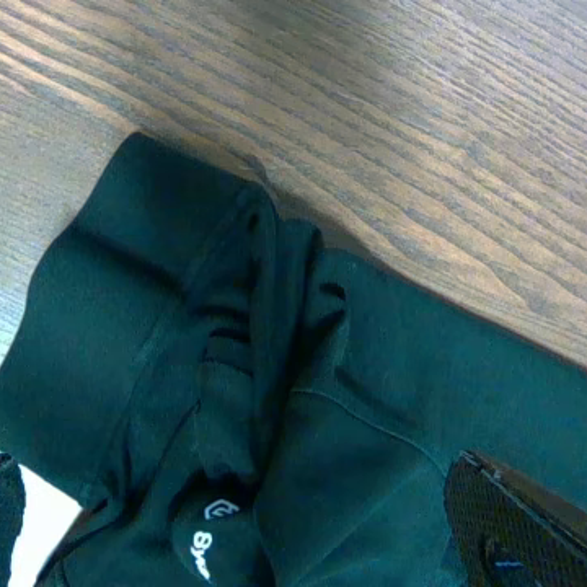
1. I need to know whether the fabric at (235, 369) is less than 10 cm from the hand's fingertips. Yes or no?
no
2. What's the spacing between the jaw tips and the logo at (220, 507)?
17.9 cm
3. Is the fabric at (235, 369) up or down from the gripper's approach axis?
down
